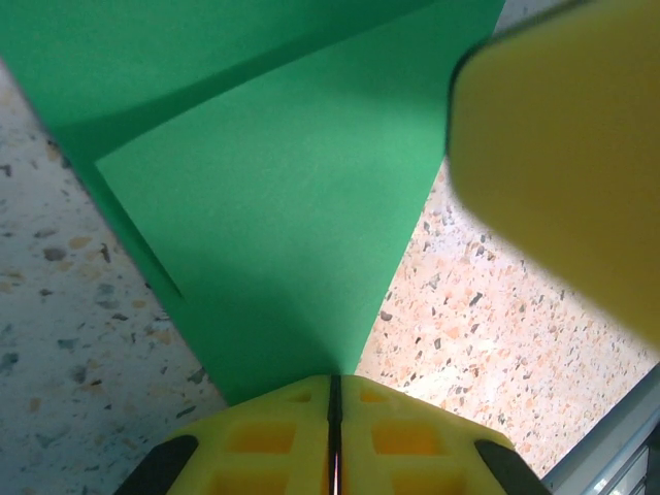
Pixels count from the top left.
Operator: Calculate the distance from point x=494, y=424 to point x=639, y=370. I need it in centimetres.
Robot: Around 11.8 cm.
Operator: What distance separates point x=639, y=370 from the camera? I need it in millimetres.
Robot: I'd estimate 199 mm.
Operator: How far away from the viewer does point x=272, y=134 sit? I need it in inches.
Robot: Close to 2.9 in.
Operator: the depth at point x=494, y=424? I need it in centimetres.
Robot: Around 13.6 cm.
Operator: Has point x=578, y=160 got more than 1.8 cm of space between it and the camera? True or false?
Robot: true
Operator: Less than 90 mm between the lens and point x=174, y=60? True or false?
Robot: true
